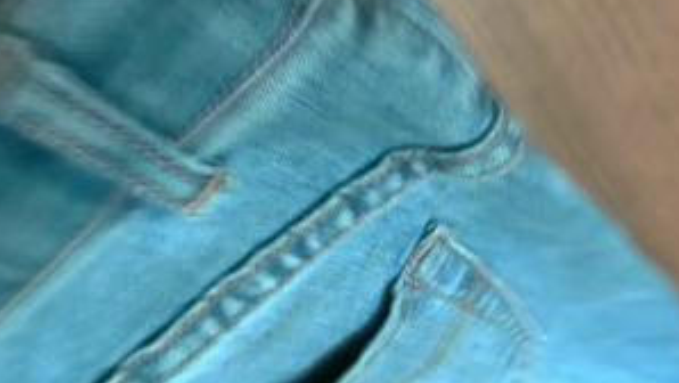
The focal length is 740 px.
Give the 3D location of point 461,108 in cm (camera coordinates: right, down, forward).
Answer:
(3.6, -2.5, 23.4)

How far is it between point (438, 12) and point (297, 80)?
0.153 feet

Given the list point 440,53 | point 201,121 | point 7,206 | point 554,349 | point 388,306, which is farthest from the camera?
point 554,349

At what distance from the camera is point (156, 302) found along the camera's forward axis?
201 millimetres

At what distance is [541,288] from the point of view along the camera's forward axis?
0.283 metres

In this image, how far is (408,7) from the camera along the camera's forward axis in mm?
210

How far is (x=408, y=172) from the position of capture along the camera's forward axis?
9.24 inches

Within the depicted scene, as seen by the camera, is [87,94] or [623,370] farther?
[623,370]

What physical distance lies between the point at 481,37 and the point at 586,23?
0.040 meters

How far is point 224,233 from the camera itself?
0.206m

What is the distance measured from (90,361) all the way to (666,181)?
216 mm

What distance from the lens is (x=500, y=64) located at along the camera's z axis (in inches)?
9.22

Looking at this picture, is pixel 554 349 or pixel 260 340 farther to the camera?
pixel 554 349

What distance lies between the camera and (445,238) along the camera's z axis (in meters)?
0.252

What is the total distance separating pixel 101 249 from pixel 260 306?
0.054 meters

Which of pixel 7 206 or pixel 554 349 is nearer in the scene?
pixel 7 206

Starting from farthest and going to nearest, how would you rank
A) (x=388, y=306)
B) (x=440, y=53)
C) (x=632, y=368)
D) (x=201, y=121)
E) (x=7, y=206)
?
(x=632, y=368) → (x=388, y=306) → (x=440, y=53) → (x=201, y=121) → (x=7, y=206)

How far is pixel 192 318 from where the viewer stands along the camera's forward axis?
20.9 centimetres

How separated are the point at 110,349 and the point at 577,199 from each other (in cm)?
16.9

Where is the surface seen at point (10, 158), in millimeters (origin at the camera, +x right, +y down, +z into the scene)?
(-78, -8, 167)

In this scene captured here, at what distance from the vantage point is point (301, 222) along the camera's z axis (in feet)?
0.720

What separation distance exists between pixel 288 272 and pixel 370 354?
49mm

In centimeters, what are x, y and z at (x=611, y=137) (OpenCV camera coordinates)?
(9.1, -1.8, 27.0)
